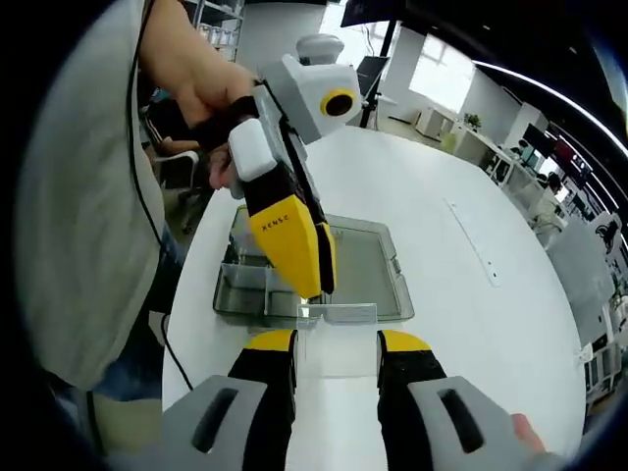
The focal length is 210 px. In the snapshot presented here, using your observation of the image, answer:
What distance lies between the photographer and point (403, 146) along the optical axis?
2.449 ft

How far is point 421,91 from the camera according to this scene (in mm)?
3497

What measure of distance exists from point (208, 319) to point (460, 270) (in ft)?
1.428

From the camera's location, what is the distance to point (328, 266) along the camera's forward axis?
13.5cm

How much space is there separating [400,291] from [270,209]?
9.14 inches

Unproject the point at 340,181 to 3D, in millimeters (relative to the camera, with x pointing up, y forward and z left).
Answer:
(131, 459, -24)

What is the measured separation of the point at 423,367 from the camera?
0.065 metres

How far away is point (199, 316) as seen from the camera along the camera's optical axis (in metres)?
0.208

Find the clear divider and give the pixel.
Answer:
[337, 334]

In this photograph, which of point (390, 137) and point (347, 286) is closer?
point (347, 286)

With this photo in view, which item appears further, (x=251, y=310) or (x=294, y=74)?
(x=251, y=310)

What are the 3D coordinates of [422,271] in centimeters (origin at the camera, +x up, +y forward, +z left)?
(-5.7, 32.9, -16.0)

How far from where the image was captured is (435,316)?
0.896 feet

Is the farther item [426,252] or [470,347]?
[426,252]

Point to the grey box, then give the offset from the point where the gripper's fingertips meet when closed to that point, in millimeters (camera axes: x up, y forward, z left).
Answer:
(373, 285), offset (-9, 148, -49)

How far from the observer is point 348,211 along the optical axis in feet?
1.285

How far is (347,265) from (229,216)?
0.216 m

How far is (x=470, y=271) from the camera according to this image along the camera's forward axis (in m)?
0.353

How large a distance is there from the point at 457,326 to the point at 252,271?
31.5 cm
